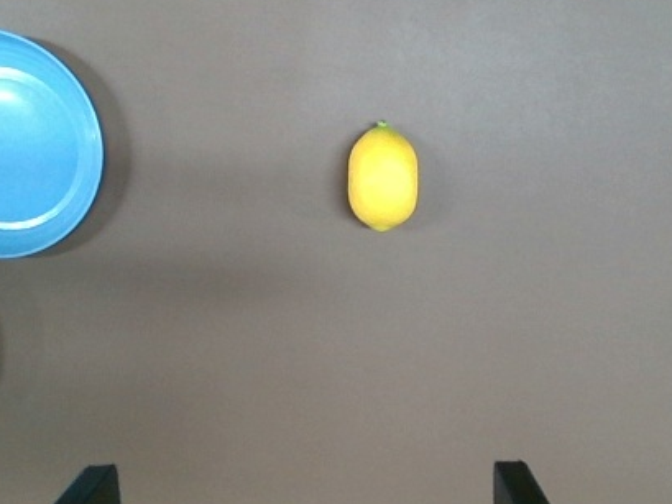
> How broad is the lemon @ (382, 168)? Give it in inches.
about 2.2 inches
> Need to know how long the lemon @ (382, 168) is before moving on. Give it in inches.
about 3.6 inches
